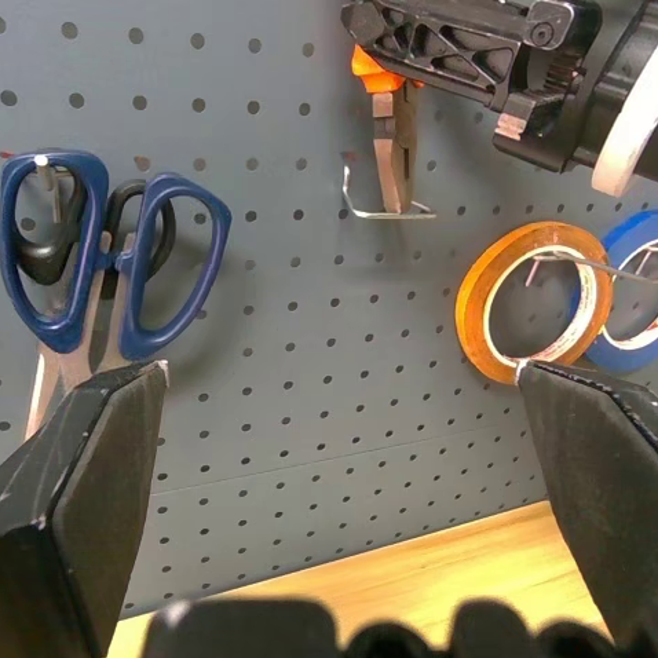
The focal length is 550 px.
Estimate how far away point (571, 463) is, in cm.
8.9
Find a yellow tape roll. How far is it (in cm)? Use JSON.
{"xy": [522, 244], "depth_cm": 30.8}
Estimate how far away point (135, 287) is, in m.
0.216
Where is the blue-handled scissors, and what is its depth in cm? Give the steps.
Position in the image: (62, 331)
Edges: (9, 296), (222, 258)
Size in the image = sqrt((222 - 9)^2 + (296 - 258)^2) = 216 px
True size ≈ 8.5 cm
Depth = focal length * true size / size in the image = 550 * 8.5 / 216 = 21.6 cm
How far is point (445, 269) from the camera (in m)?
0.311
